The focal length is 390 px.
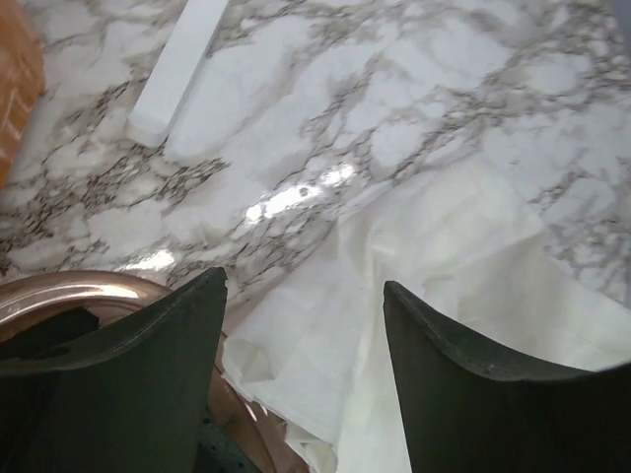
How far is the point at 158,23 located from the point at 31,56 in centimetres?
10.9

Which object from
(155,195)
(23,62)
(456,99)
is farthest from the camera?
(456,99)

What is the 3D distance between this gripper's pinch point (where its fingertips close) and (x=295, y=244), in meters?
0.215

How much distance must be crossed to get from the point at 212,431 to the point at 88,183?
219 millimetres

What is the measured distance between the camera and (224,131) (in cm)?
35.1

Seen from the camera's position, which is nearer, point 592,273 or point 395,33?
point 395,33

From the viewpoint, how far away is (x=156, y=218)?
32.9cm

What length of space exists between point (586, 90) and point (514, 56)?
11.6cm

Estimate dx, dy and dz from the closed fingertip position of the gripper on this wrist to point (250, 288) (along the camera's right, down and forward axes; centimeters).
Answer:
(-5.4, 2.4, 19.9)

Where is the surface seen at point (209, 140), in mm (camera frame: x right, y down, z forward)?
(-98, -91, 346)

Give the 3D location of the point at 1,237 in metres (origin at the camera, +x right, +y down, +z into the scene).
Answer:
(-0.245, -0.003, 0.295)

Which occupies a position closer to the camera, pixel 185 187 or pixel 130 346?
pixel 130 346

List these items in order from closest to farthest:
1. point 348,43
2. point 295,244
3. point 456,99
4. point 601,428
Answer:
point 601,428 < point 295,244 < point 348,43 < point 456,99

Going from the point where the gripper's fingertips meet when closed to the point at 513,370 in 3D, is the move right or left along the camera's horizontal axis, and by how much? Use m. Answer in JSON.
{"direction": "right", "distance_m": 0.039}

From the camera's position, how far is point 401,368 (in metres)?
0.114

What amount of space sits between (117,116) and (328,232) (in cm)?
21.0

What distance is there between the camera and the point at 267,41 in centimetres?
36.8

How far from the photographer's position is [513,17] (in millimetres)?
461

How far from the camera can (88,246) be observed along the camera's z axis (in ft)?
1.025

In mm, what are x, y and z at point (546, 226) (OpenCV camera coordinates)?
(271, -18, 455)

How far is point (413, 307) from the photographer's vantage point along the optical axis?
108 mm

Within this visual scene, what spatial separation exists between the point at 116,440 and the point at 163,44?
0.355m

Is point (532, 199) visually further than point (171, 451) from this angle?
Yes

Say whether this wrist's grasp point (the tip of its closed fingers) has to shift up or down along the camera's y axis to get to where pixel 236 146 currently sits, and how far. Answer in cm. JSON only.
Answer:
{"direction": "up", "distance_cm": 10.6}

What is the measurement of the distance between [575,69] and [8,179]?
0.623 metres

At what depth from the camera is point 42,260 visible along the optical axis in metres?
0.302

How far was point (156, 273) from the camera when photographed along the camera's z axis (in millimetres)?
326
